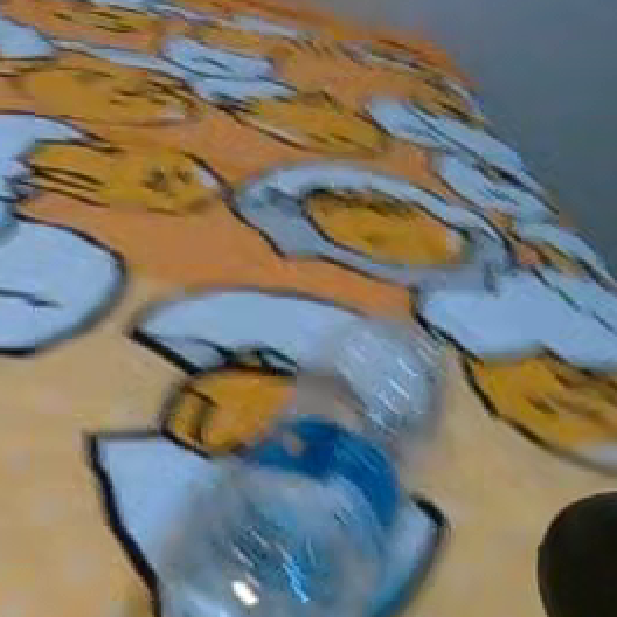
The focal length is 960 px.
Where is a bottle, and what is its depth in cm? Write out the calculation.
Pixel: (269, 569)
Edge pixels: (209, 489), (379, 582)
Size in pixels = sqrt((379 - 209)^2 + (582 - 489)^2) = 194 px
True size: about 6.3 cm
Distance = focal length * true size / size in pixels = 960 * 6.3 / 194 = 31.2 cm
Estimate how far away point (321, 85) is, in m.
0.906
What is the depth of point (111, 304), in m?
0.453
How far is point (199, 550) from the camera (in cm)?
30.9
